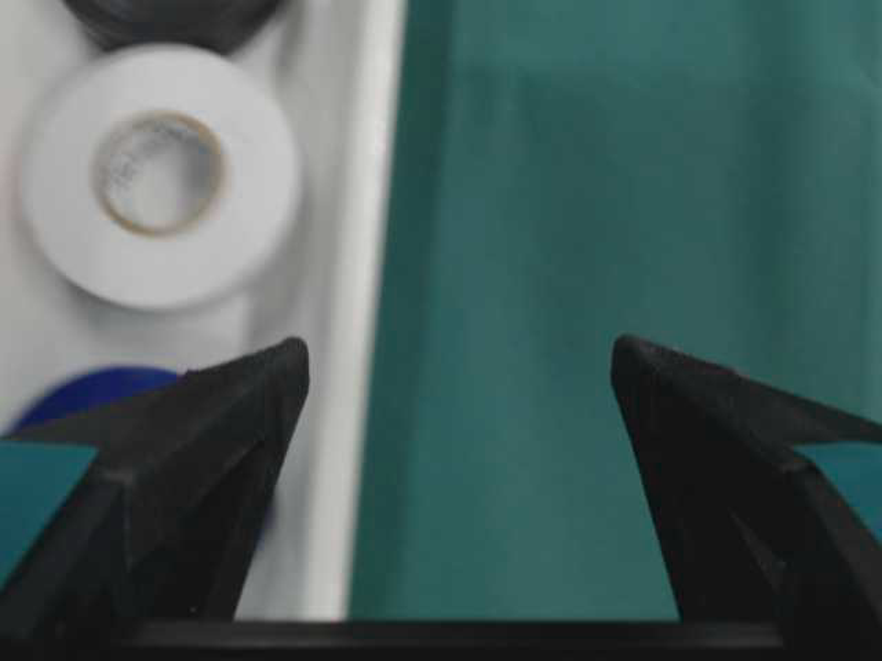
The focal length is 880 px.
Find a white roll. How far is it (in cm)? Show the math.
Pixel: (160, 178)
Edges: (64, 274), (254, 84)
Span in pixels = √((254 − 64)² + (274 − 84)²) = 269 px
Physical span ≈ 7.4 cm
Depth = focal length × physical span ÷ span in pixels = 880 × 7.4 ÷ 269 = 24.2 cm
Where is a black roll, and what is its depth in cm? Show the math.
Pixel: (218, 26)
Edges: (83, 26), (259, 26)
Span in pixels = 259 − 83 = 176 px
Physical span ≈ 5.0 cm
Depth = focal length × physical span ÷ span in pixels = 880 × 5.0 ÷ 176 = 25.0 cm
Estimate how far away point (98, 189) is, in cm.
24.4
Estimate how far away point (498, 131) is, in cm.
26.6
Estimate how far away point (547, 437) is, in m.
0.25
